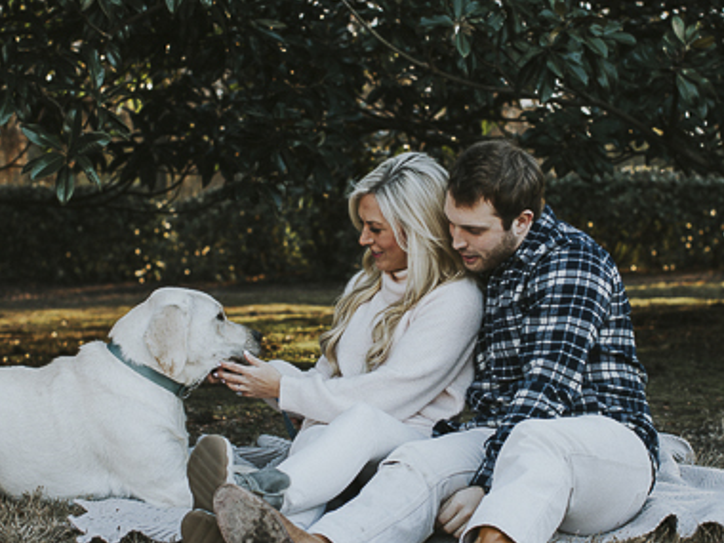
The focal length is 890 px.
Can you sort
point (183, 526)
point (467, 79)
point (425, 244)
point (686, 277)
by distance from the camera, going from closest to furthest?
point (183, 526) < point (425, 244) < point (467, 79) < point (686, 277)

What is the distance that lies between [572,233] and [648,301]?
888 cm

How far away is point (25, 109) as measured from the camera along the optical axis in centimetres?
417

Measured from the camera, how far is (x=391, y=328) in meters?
3.48

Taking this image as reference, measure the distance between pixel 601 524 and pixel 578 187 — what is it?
13.4 meters

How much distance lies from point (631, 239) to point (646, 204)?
28.0 inches

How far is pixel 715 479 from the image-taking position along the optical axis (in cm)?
362

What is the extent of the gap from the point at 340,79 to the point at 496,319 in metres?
3.10

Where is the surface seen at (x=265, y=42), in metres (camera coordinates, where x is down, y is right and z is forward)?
(-1.48, -0.62, 5.75)

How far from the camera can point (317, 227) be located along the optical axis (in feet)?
52.3

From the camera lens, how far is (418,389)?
3.35 metres

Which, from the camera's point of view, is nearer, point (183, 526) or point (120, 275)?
point (183, 526)

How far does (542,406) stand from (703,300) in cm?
963

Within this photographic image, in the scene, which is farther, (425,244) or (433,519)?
(425,244)

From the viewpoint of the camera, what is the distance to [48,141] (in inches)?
155

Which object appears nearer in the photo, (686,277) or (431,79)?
(431,79)

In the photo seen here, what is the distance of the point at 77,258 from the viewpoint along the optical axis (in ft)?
54.3

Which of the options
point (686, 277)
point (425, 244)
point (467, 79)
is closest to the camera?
point (425, 244)

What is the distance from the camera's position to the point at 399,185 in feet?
11.4

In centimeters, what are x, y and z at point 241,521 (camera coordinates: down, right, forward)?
(69, -34, 252)

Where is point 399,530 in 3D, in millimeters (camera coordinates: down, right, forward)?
(786, 114, 2721)

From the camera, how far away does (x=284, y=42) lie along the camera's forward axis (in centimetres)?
567

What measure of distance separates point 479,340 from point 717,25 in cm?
458
